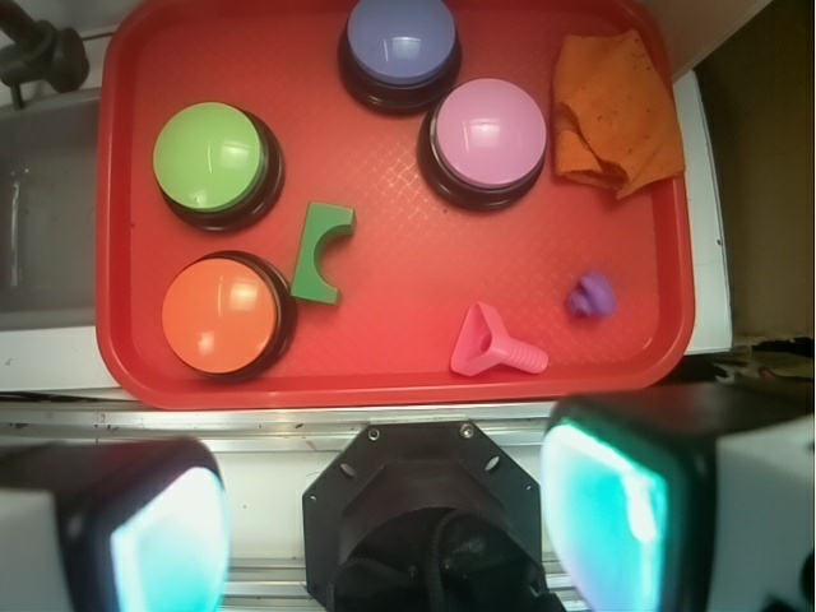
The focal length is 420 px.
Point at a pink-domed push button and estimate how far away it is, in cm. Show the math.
Position in the image: (485, 139)
Opposite edges: (439, 191), (531, 99)
Apparent size = √((531 - 439)² + (191 - 99)²) = 130 px
Actual size ≈ 8.2 cm
Distance = focal length · actual size / apparent size = 420 · 8.2 / 130 = 26.5 cm
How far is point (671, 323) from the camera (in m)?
0.29
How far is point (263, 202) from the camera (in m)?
0.28
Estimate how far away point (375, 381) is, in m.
0.29
